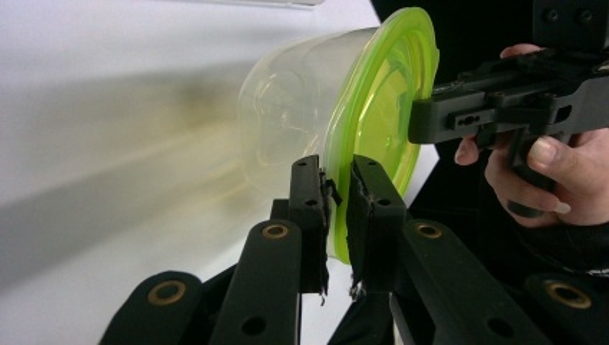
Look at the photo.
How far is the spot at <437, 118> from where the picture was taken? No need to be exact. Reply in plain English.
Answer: The depth is 17 centimeters.
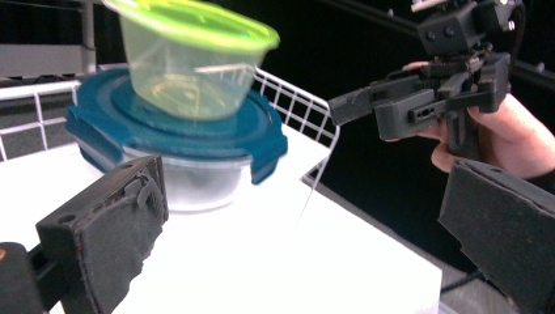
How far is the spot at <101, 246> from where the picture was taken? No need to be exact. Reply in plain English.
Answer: The depth is 6 centimeters.
